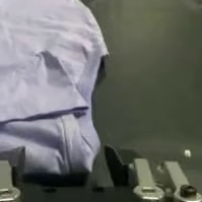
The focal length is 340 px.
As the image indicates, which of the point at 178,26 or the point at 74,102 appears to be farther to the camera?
the point at 178,26

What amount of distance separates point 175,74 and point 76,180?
0.16 meters

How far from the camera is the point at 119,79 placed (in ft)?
1.14

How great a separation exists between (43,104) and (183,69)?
158 mm

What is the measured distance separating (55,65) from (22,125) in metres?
0.09

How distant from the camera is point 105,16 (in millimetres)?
447

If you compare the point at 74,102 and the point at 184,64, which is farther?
the point at 184,64

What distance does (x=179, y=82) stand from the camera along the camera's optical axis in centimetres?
34.8

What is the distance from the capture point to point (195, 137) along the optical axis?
0.29m

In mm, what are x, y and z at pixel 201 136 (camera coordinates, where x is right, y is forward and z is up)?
(81, 293, -29)

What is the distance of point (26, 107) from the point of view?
29.0 centimetres

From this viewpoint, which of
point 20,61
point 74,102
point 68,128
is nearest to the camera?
point 68,128

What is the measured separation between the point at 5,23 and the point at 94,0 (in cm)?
14.1

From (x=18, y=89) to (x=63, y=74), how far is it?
0.154ft

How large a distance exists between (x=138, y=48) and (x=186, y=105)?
0.331ft

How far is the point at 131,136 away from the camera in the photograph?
0.942 feet

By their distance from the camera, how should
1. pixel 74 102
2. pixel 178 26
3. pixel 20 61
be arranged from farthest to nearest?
pixel 178 26 > pixel 20 61 > pixel 74 102

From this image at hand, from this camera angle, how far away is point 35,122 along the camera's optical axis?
273 millimetres

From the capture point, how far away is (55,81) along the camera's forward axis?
32.5 centimetres

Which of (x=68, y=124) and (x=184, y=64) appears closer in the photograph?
(x=68, y=124)

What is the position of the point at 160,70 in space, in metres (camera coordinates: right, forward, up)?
(0.061, 0.361, 0.032)

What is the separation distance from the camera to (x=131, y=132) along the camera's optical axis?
0.955 ft

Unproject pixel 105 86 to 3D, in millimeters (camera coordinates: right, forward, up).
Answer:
(3, 336, 14)
